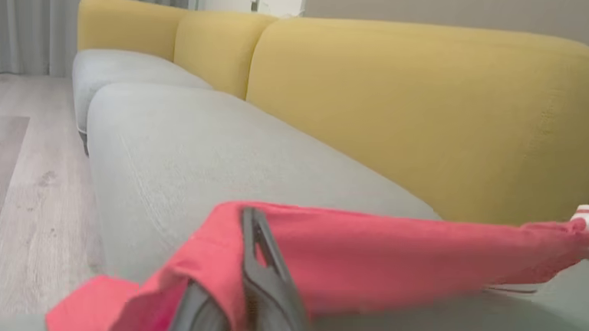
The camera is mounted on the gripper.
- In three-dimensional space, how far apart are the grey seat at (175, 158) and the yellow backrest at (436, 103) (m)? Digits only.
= 0.538
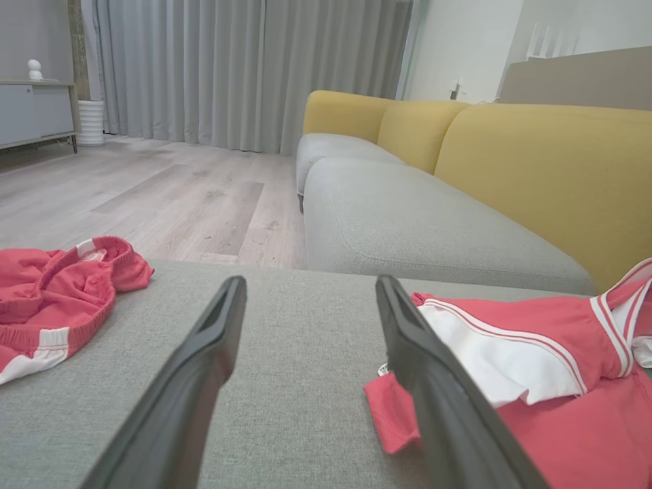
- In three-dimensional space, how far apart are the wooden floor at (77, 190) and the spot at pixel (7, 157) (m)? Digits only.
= 0.958
